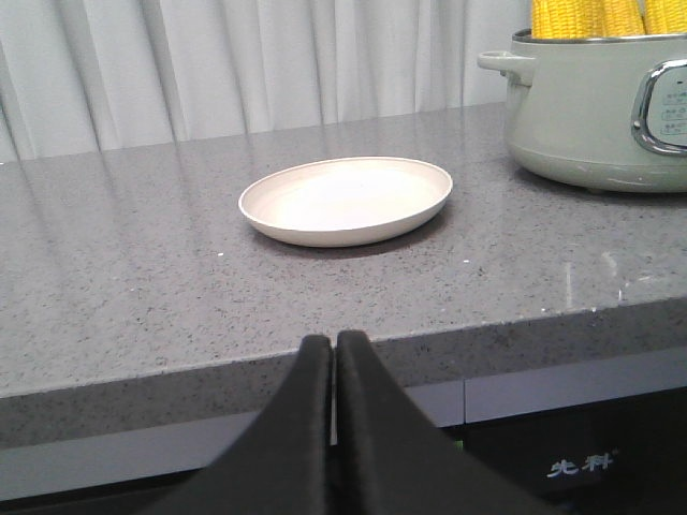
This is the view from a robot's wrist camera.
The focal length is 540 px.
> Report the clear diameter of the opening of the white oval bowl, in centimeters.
18.7 centimeters
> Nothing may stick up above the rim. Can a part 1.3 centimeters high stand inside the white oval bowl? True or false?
true
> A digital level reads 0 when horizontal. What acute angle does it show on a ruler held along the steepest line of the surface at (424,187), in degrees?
25°
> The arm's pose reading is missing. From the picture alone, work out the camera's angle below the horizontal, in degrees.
26°
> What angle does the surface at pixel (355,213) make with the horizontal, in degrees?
2°
